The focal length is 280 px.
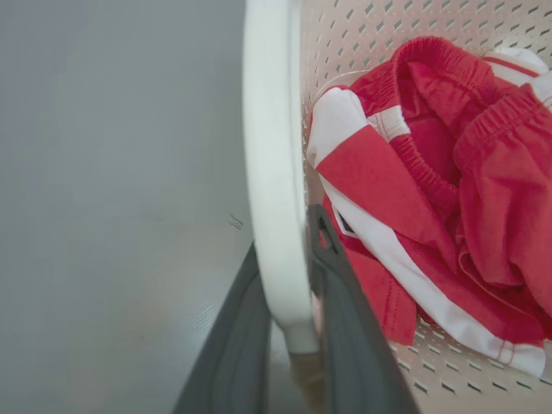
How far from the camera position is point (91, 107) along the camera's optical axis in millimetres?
242

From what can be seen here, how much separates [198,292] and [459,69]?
0.253 m

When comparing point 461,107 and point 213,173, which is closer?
point 461,107

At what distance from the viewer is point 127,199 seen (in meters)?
0.246

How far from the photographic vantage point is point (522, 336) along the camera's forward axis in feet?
0.441

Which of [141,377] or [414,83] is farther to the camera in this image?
[141,377]

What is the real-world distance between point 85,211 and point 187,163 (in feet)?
0.319

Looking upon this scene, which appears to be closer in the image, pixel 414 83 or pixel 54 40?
pixel 414 83

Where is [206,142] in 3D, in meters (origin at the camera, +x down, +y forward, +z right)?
(-0.057, 0.248, -0.061)

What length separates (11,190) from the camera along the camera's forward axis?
241 millimetres

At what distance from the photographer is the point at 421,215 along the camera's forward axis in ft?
0.471

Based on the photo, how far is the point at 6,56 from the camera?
0.236 m

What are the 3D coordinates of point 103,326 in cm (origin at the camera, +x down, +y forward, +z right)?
(10.5, 24.8, -15.0)

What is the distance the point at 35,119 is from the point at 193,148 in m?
0.138

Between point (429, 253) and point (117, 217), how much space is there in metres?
0.242

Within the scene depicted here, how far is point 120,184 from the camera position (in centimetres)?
24.6

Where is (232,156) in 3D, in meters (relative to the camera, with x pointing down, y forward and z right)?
(-0.045, 0.249, -0.039)

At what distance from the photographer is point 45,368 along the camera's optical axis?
0.245 m

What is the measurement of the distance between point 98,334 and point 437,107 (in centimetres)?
31.6

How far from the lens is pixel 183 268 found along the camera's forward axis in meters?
0.251

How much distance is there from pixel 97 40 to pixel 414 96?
265 millimetres
